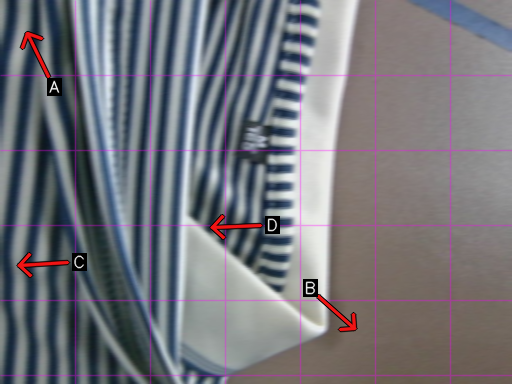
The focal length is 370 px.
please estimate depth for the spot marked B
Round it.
approximately 17 cm

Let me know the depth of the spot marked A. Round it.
approximately 11 cm

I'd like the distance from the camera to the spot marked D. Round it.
approximately 14 cm

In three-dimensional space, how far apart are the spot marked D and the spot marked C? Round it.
approximately 6 cm

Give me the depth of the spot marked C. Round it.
approximately 11 cm

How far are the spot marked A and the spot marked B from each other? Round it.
approximately 17 cm

